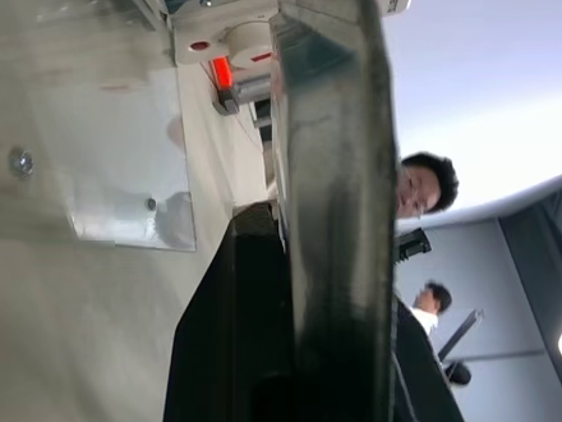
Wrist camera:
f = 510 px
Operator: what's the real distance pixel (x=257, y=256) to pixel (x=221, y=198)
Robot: About 389 mm, straight-line.
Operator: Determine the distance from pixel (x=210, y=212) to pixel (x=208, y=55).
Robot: Looks like 130 mm.
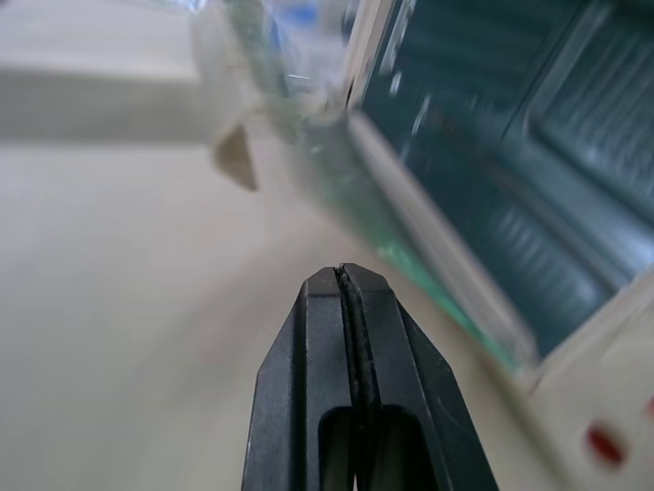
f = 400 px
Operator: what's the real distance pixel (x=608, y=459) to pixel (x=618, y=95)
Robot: About 301 mm, straight-line.
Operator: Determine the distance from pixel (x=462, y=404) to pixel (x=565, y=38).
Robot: Looks like 413 mm.
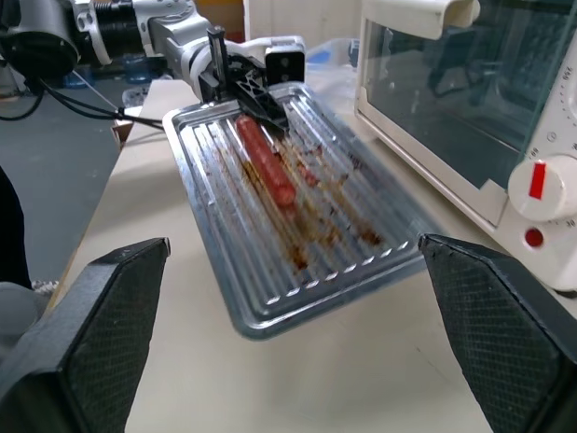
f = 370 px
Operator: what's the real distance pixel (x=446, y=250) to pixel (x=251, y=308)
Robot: About 114 mm, straight-line.
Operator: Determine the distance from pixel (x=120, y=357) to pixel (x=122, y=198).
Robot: Looks like 321 mm.
